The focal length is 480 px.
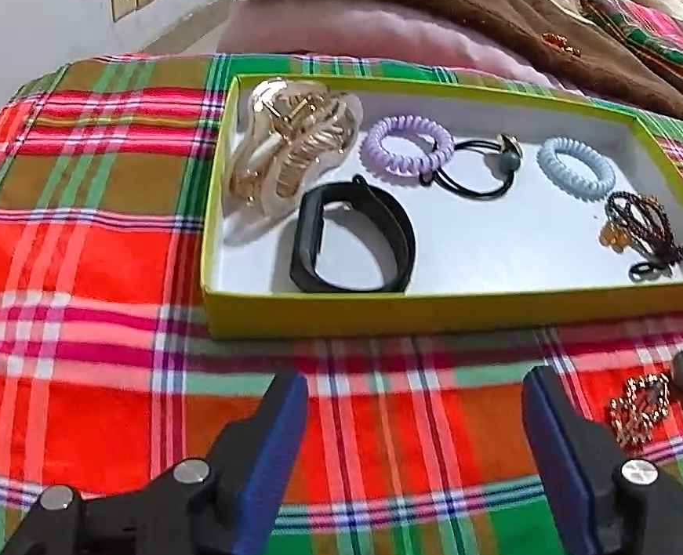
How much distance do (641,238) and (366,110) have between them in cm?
18.6

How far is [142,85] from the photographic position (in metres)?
0.288

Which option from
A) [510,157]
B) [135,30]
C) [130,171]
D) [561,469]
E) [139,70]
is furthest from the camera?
[135,30]

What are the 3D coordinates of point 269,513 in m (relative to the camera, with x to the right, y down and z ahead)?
(-0.015, 0.045, 0.085)

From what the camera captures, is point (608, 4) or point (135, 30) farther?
point (135, 30)

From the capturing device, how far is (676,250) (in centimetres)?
23.2

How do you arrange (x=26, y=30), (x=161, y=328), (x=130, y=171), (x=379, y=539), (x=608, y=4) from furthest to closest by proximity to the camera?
(x=26, y=30), (x=608, y=4), (x=130, y=171), (x=161, y=328), (x=379, y=539)

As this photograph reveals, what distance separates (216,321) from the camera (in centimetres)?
17.8

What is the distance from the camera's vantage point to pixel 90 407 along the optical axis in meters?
0.163

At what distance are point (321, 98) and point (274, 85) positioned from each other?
25mm

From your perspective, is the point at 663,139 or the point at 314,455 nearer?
the point at 314,455

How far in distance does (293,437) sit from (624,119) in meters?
0.317

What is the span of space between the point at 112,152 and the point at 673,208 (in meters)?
0.346

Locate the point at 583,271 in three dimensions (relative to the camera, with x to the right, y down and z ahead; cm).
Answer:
(12.7, -0.2, 23.1)

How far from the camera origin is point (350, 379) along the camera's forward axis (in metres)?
0.187

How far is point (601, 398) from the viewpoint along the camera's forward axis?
0.619ft

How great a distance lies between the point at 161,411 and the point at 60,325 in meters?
0.060

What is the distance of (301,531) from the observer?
0.151m

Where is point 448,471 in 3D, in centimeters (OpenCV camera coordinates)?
(3.8, 7.3, 16.8)

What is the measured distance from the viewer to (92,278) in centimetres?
19.7

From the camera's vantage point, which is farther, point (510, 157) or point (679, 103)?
point (679, 103)

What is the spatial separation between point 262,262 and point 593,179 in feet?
0.719

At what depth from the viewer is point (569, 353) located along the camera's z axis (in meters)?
0.203
